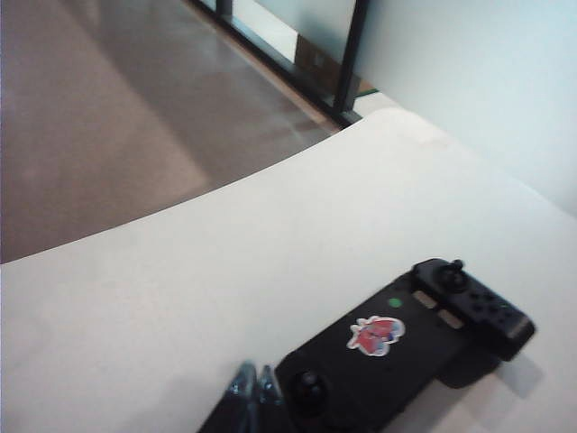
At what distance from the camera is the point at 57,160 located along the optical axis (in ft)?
5.019

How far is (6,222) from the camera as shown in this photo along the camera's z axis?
1.310m

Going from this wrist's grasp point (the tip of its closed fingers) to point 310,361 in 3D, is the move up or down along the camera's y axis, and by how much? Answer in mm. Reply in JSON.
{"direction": "down", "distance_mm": 68}

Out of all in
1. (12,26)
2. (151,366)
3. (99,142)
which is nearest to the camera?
(151,366)

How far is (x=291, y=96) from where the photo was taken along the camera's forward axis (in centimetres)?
206.3

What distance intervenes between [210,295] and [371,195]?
0.229 m

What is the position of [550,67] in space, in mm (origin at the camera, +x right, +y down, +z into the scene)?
(674, -399, 1088)

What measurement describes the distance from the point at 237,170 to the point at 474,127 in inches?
34.12

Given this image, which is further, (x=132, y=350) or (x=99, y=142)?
(x=99, y=142)

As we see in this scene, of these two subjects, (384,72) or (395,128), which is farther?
(384,72)

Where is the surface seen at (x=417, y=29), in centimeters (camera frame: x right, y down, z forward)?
(41.8, -64.7, 141.2)

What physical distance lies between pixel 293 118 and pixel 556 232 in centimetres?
155.3

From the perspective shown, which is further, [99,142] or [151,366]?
[99,142]

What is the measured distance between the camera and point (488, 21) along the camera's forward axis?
47.01 inches

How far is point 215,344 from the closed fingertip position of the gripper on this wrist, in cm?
25.8

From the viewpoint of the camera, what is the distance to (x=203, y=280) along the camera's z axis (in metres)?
0.377

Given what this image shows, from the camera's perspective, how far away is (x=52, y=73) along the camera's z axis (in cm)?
191.0

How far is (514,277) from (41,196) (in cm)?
147.0

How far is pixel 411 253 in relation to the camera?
43.5 centimetres

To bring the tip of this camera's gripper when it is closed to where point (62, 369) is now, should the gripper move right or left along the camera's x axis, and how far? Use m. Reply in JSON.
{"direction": "left", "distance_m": 0.165}

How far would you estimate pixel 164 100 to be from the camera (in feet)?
6.167

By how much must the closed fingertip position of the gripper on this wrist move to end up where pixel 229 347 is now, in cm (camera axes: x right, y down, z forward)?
(-4.5, 6.9, 24.2)

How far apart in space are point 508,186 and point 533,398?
28.4cm

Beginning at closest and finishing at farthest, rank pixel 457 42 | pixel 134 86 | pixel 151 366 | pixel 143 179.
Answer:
pixel 151 366 < pixel 457 42 < pixel 143 179 < pixel 134 86

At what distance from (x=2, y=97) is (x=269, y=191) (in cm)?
182.0

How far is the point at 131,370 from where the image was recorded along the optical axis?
0.314 m

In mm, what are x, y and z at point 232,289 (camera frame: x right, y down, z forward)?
(-59, 66, 376)
